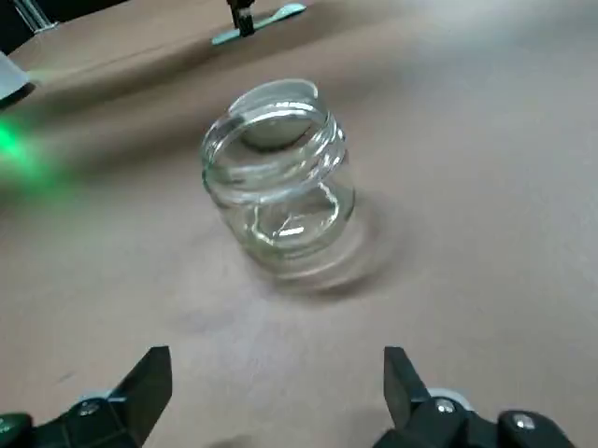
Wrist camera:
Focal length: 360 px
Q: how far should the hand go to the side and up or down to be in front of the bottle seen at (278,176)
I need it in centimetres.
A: 0.2 cm to the left, then 7.6 cm up
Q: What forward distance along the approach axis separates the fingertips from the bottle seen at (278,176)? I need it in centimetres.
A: 3.7 cm
